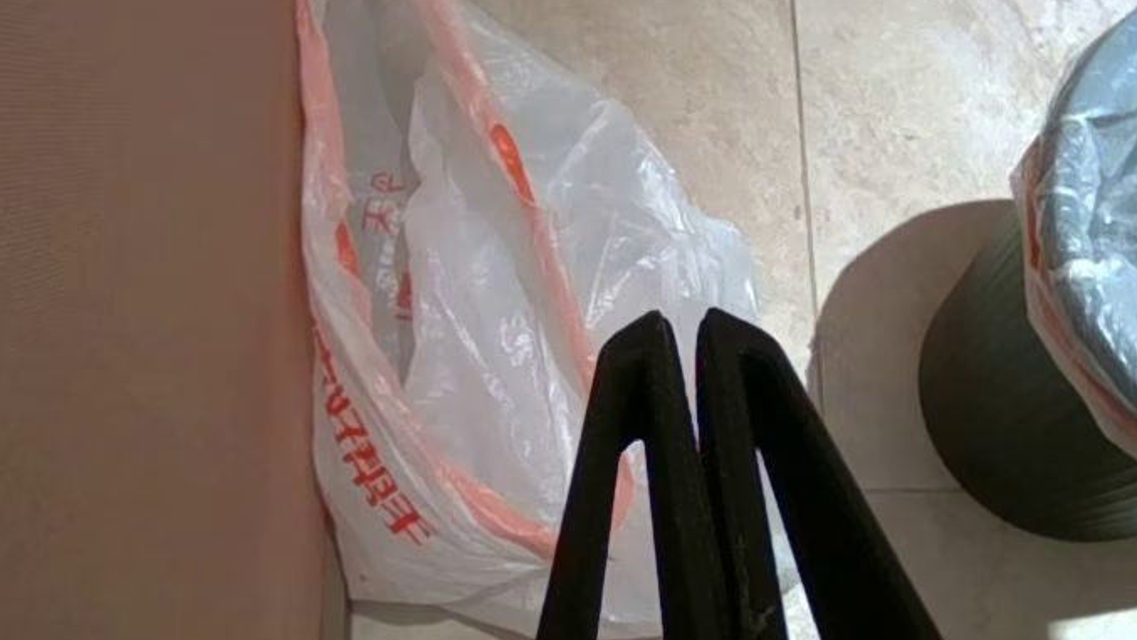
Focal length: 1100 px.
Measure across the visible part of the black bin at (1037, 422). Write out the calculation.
Physical size ≈ 17.7 cm
Opposite edges: (945, 298), (1123, 538)
Size in the image = sqrt((1123 - 945)^2 + (538 - 298)^2) = 299 px
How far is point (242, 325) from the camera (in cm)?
44.8
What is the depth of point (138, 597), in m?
0.348
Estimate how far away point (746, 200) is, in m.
0.779
